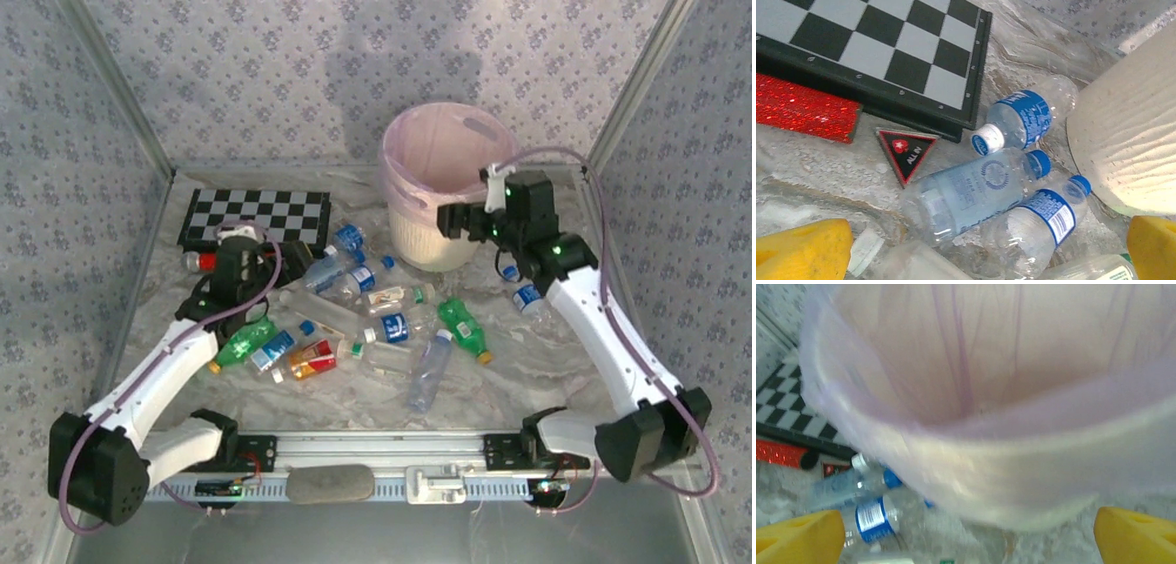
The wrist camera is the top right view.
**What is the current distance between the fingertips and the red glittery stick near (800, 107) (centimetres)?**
Looks like 19.9 centimetres.

